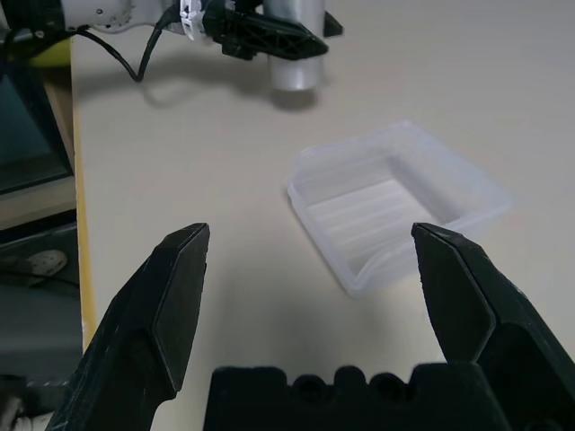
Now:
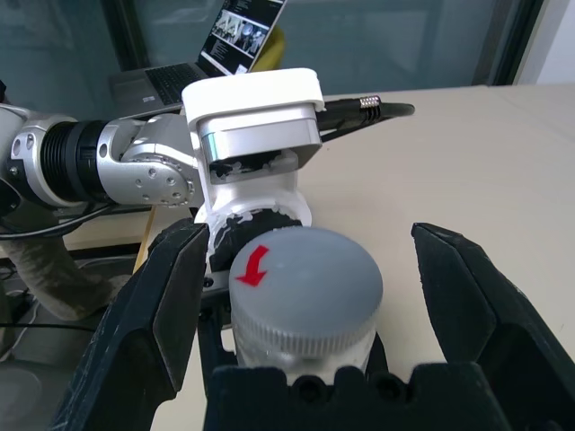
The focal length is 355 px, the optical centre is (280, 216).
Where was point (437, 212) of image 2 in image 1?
[346, 59]
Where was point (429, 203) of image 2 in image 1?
[338, 55]
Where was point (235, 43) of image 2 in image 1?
out of view
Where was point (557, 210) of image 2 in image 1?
[437, 45]
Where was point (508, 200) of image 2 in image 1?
[399, 45]
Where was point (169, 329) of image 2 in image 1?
on the gripper
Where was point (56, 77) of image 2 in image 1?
out of view
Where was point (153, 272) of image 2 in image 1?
on the gripper
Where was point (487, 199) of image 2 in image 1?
[383, 47]
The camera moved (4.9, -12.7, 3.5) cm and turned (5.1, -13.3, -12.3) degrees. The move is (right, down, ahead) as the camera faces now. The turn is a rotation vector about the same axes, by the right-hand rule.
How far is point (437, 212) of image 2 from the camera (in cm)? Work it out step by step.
Same point in image 1: (346, 59)
Lens distortion: small
Without the rotation = (346, 59) rotated by (-5.1, 13.3, 12.3) degrees = (464, 111)
Shift in y = 111 − 212 = -101 px
Pixels from centre = 111 − 216 = -105 px
Depth = (focal length × move down − pixels from centre × move ahead) / shift = (355 × (-12.7) − (-105) × 3.5) / (-101) = (-4508.5 − (-367.5)) / (-101) = -4141 / (-101) = 41.0 cm
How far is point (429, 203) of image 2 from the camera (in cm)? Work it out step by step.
Same point in image 1: (338, 55)
Lens distortion: small
Without the rotation = (338, 55) rotated by (-5.1, 13.3, 12.3) degrees = (455, 106)
Shift in y = 106 − 203 = -97 px
Pixels from centre = 106 − 216 = -110 px
Depth = (focal length × move down − pixels from centre × move ahead) / shift = (355 × (-12.7) − (-110) × 3.5) / (-97) = (-4508.5 − (-385)) / (-97) = -4123.5 / (-97) = 42.5 cm
